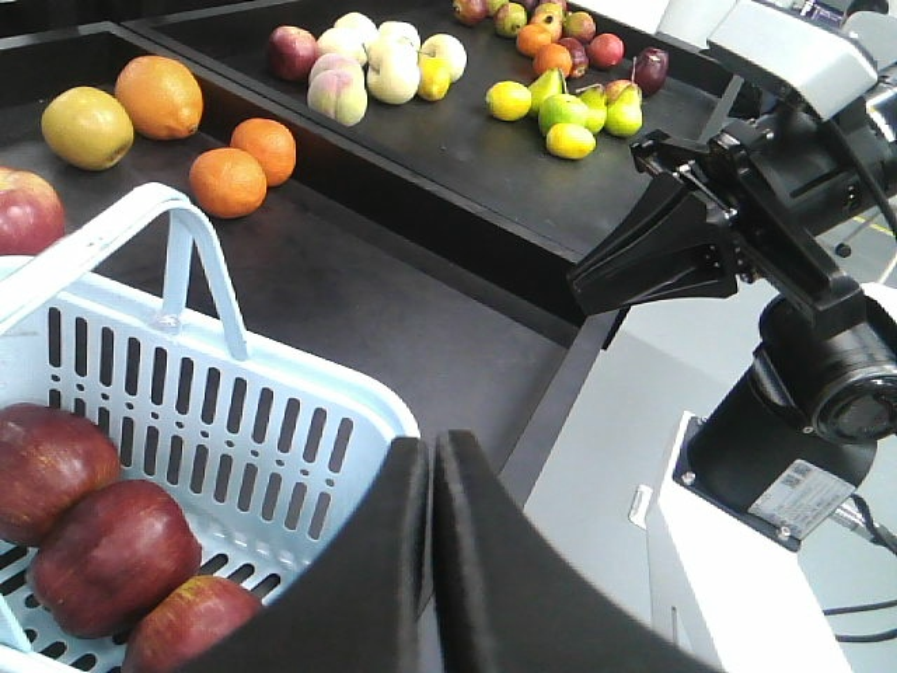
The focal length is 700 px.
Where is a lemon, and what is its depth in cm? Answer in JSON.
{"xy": [86, 125], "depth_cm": 70.5}
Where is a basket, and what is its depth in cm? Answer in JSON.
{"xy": [266, 435], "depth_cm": 42.9}
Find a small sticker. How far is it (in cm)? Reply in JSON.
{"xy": [799, 501], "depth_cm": 45.8}
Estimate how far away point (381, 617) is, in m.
0.07
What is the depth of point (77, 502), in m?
0.41
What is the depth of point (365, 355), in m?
0.65
